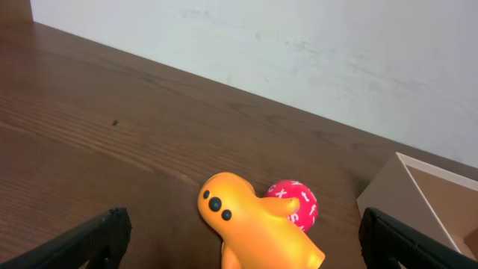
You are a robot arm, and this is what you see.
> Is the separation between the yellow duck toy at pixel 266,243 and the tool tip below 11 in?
Yes.
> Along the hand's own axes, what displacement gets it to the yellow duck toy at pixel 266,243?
2.3 cm to the right, 11.0 cm down, 8.1 cm forward.
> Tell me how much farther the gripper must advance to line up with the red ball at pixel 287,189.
About 15.0 cm.
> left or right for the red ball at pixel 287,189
Right.
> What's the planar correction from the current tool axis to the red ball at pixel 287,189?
5.4 cm to the right, 10.4 cm down.
